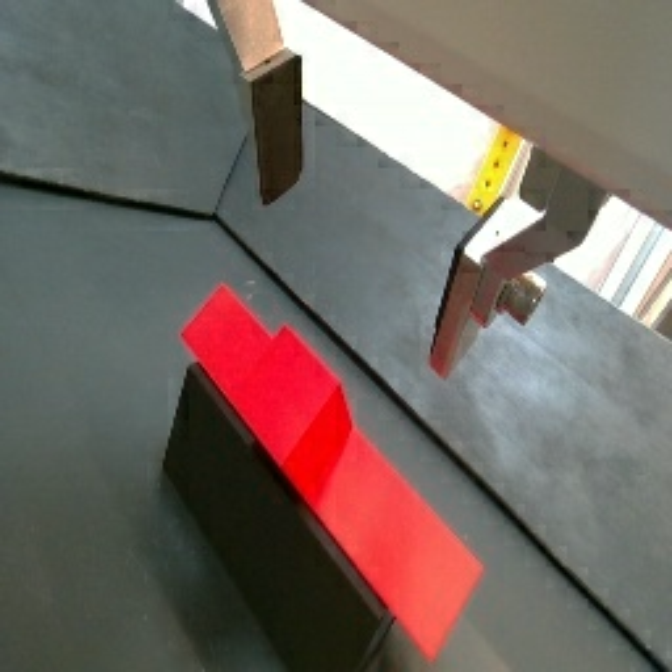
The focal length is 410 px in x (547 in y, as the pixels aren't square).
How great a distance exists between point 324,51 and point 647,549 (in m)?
0.637

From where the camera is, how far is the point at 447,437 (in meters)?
0.369

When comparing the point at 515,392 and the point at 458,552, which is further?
the point at 515,392

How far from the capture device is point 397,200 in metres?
0.489

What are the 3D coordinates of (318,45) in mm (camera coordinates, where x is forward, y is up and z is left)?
(663, 357, 15)

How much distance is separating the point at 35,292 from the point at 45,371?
0.067 meters

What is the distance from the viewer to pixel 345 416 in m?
0.160

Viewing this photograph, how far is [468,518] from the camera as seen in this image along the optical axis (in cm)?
31.2

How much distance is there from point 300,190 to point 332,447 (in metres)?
0.398

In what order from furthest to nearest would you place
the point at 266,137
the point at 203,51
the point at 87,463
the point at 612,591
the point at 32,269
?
1. the point at 203,51
2. the point at 612,591
3. the point at 32,269
4. the point at 87,463
5. the point at 266,137

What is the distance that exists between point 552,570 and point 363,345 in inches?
8.52

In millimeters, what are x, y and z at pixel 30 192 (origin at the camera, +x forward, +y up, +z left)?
(358, 97, 262)

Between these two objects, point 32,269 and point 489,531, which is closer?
point 32,269

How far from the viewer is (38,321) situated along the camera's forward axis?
0.812 feet

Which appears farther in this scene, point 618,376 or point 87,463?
point 618,376

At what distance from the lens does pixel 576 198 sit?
0.084 metres

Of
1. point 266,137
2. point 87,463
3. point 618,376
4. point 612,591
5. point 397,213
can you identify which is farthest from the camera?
point 397,213

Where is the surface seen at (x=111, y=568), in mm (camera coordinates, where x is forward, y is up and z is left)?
(166, -70, 88)

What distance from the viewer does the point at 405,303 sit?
43.2 cm

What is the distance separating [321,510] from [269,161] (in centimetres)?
10.2

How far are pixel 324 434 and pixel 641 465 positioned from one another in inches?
12.67

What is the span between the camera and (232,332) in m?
0.203

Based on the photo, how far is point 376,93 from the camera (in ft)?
2.081
